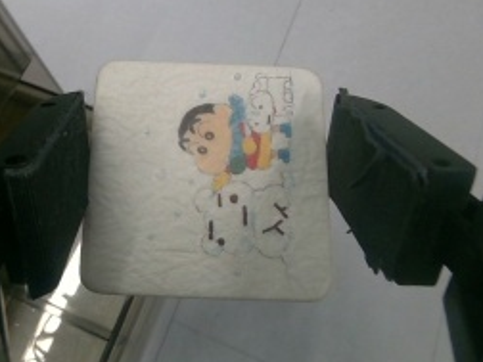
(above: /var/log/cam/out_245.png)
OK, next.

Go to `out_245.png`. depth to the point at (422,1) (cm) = 21
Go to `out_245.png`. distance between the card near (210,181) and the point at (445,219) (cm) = 4
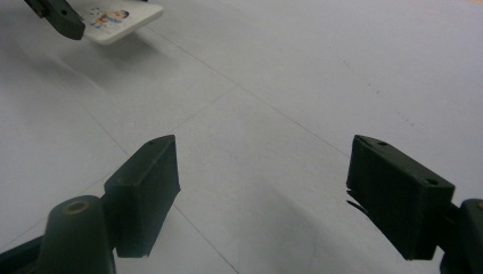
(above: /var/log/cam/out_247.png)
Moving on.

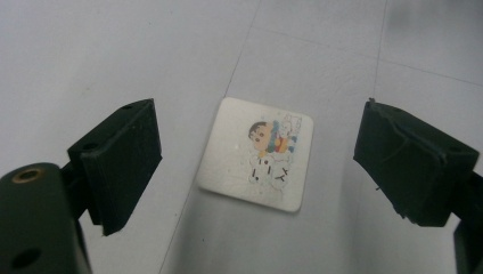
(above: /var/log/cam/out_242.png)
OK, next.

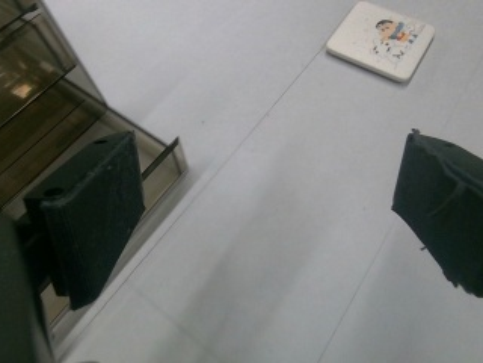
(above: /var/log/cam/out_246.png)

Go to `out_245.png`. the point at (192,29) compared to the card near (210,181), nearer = card near (210,181)
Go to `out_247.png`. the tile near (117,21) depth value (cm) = 18
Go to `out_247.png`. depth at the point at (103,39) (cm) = 16
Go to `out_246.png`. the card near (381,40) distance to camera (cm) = 22
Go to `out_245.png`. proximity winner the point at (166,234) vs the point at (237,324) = point at (166,234)
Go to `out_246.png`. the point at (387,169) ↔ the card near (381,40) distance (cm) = 10
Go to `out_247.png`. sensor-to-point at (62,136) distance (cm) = 16
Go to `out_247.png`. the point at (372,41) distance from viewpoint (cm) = 23
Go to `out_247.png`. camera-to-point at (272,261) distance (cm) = 12
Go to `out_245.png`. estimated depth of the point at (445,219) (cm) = 7
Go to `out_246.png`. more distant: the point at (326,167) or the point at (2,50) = point at (326,167)
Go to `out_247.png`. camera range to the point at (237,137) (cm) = 16
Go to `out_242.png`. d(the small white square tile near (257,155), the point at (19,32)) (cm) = 19
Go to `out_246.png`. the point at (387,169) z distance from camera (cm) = 18
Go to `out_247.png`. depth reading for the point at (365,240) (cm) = 13
